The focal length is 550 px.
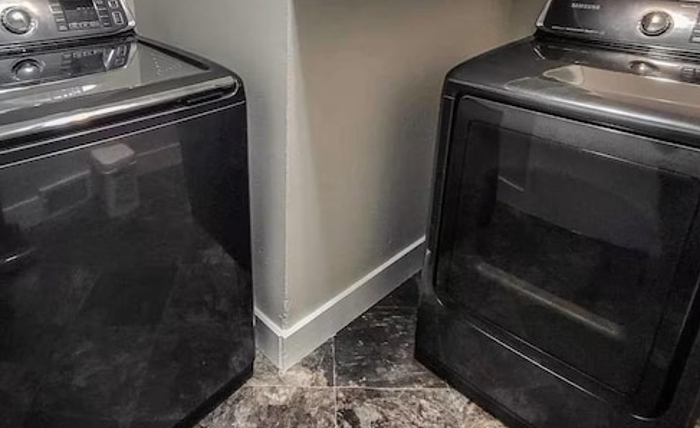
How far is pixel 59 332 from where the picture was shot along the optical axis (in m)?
0.90

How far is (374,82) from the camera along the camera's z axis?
1.39 metres

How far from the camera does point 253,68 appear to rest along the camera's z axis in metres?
1.21

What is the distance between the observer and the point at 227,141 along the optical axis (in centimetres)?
106

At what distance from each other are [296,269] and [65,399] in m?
0.59

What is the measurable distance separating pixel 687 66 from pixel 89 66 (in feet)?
3.77

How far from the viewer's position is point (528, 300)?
1174mm

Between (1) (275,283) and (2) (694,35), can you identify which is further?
(1) (275,283)

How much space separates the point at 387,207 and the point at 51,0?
0.98 metres

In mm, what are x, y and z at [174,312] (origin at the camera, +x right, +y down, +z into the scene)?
(-353, 198, 1093)

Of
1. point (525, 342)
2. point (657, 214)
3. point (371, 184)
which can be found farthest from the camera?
point (371, 184)

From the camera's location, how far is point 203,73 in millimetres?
1033

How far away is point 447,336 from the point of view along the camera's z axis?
4.46ft

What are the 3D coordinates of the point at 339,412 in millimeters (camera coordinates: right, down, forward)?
(-25, 486, 1326)

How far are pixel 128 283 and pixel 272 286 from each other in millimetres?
464

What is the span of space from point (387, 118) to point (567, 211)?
1.92 ft

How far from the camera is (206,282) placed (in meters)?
1.13

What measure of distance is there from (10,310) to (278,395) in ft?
2.34

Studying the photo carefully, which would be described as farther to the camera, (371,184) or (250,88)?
(371,184)

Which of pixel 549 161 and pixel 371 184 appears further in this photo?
pixel 371 184

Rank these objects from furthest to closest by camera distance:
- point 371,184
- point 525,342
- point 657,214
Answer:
point 371,184 > point 525,342 > point 657,214

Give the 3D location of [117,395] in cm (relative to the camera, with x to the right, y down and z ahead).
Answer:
(-45, 35, 104)

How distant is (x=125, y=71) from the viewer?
3.40 feet
